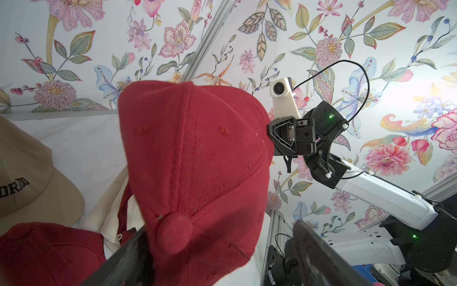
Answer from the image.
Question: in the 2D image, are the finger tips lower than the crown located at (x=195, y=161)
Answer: yes

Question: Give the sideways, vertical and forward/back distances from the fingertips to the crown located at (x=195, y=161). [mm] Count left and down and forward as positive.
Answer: (15, -45, 2)

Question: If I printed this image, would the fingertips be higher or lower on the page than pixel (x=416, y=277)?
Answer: higher

